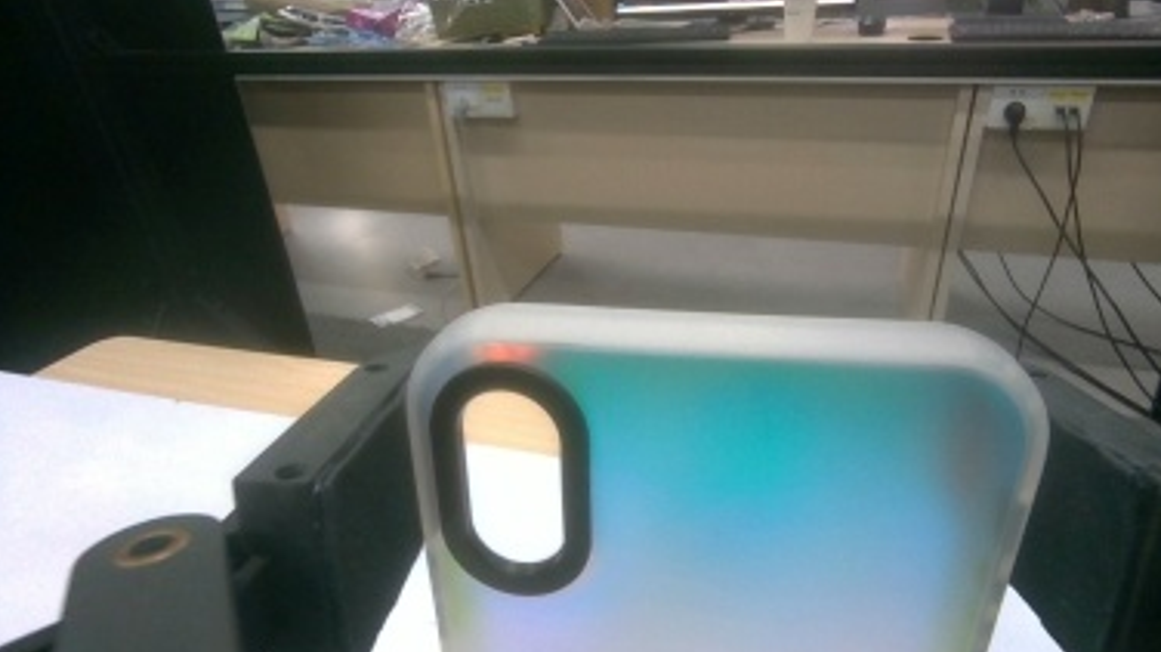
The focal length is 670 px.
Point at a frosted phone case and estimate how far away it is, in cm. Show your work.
Location: (720, 536)
Opposite edges: (421, 505), (1029, 505)
Apparent size = 1029 − 421 = 608 px
Physical size ≈ 7.1 cm
Distance = focal length × physical size ÷ apparent size = 670 × 7.1 ÷ 608 = 7.8 cm
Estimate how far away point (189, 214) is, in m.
1.37
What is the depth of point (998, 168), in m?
1.38
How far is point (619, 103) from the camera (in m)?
1.54
